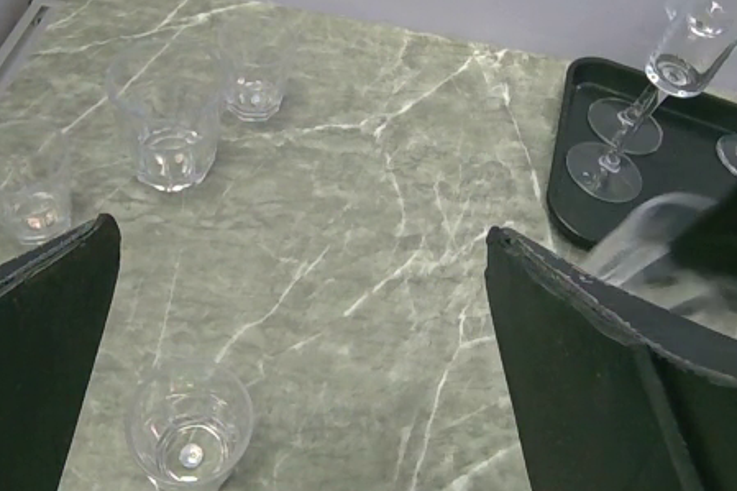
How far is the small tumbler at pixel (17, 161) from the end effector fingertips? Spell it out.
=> forty-one centimetres
